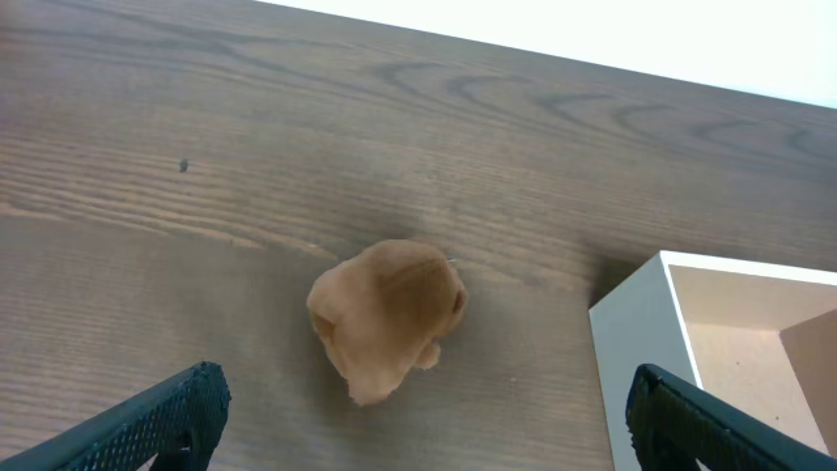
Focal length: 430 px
Prompt: Determine if the end effector, advanced 6 cm along its pointing direction, would still be short of the plush toy.
A) No
B) Yes
Response: B

Prompt: Determine whether the plush toy is positioned to the right of the gripper in the frame.
A) Yes
B) No
Response: B

